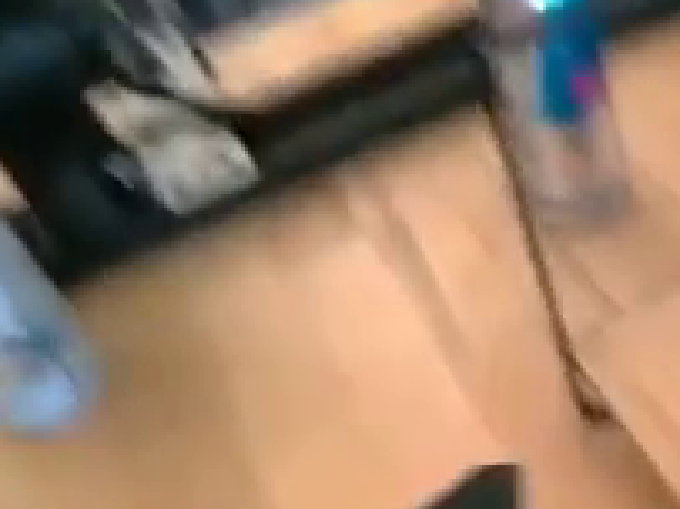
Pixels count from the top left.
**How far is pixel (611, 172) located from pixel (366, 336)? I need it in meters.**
0.142

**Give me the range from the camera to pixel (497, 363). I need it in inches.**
19.1

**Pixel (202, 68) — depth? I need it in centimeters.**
73.7

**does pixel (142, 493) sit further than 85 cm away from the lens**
No.

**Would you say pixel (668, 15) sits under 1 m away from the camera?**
Yes.

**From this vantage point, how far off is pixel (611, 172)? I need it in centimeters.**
52.4

